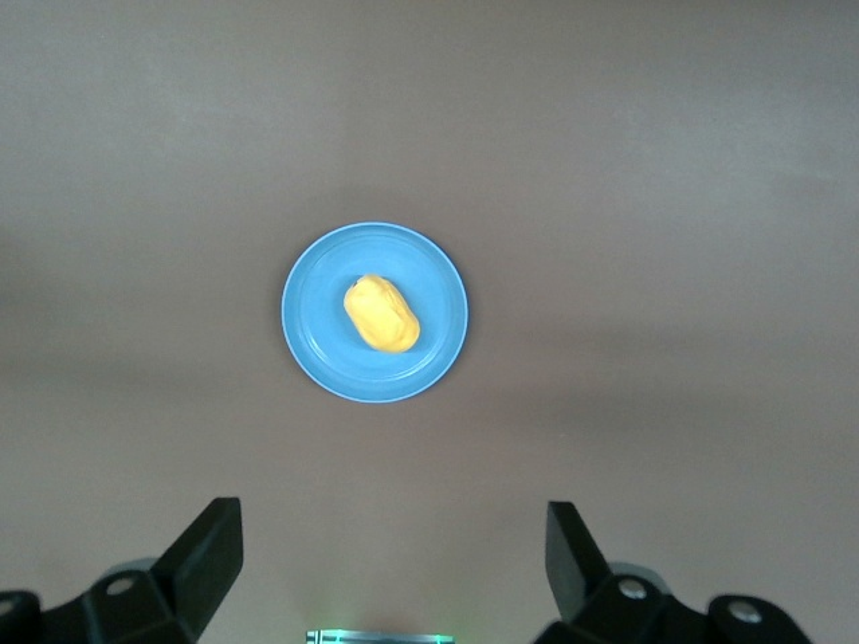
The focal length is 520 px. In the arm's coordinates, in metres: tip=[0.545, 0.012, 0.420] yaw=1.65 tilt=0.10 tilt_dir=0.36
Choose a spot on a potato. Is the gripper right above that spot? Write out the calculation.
Potato: at (381, 313)
Going straight down, the gripper lands at: (408, 298)
Offset right in the image: about -0.027 m
Offset up in the image: about -0.007 m
Image right, in the arm's axes = (cos(yaw), sin(yaw)) = (cos(1.65), sin(1.65)) = (-0.079, 0.997)
Image up, in the arm's axes = (-sin(yaw), cos(yaw)) = (-0.997, -0.079)
Move = offset right * image right + offset up * image up = -0.027 * (-0.079, 0.997) + (-0.007) * (-0.997, -0.079) = (0.009, -0.026) m
Target = tip + move = (0.545, 0.012) + (0.009, -0.026) = (0.554, -0.014) m
Length of the move = sqrt(0.009^2 + (-0.026)^2) = 0.028 m
Lined up (within 0.02 m)? 0.028 >= 0.02, so no
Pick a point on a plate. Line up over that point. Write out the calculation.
Plate: at (306, 337)
Going straight down, the gripper lands at: (408, 298)
Offset right in the image: about -0.113 m
Offset up in the image: about -0.040 m
Image right, in the arm's axes = (cos(yaw), sin(yaw)) = (cos(1.65), sin(1.65)) = (-0.079, 0.997)
Image up, in the arm's axes = (-sin(yaw), cos(yaw)) = (-0.997, -0.079)
Move = offset right * image right + offset up * image up = -0.113 * (-0.079, 0.997) + (-0.040) * (-0.997, -0.079) = (0.049, -0.110) m
Target = tip + move = (0.545, 0.012) + (0.049, -0.110) = (0.594, -0.098) m
Length of the move = sqrt(0.049^2 + (-0.110)^2) = 0.120 m
Lined up before the move (within 0.02 m)? 0.120 >= 0.02, so no
